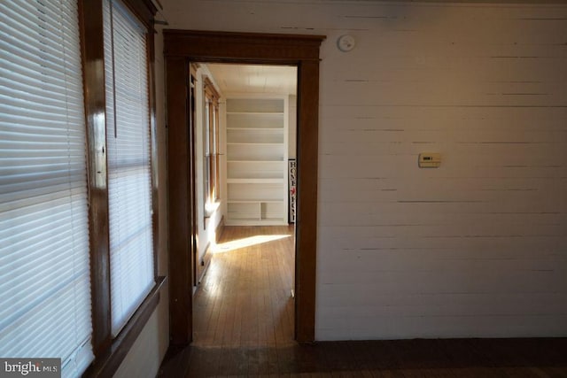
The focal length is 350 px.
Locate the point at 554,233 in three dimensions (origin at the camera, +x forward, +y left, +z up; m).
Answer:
(2.75, -2.12, -0.35)

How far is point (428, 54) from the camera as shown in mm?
2574

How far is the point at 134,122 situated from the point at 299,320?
1.84 m

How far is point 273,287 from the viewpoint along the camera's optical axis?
12.6 ft

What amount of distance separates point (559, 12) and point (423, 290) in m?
2.30

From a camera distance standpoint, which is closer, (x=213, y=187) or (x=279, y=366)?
(x=279, y=366)

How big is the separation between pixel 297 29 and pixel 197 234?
2.20 meters

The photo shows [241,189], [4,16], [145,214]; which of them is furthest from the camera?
[241,189]

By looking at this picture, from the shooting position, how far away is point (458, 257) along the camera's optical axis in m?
2.74

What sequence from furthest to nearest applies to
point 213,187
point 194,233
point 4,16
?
point 213,187 > point 194,233 > point 4,16

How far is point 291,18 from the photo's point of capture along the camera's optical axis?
8.20 ft

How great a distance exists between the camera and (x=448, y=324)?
278 centimetres

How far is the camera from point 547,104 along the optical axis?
265 centimetres

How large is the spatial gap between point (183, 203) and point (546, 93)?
282 cm

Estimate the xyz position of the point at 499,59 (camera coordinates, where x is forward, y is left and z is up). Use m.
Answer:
(2.61, -1.60, 0.96)

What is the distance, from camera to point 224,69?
4.70 meters

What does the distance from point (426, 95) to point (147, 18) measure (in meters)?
1.96

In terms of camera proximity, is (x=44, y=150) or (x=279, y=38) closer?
(x=44, y=150)

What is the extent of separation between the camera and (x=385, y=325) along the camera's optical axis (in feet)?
9.02

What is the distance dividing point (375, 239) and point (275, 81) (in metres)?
3.66

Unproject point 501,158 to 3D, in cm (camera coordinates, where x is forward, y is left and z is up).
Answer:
(268, -166, 23)

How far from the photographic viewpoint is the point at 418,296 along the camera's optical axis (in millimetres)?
2748

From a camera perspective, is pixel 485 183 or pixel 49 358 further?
pixel 485 183
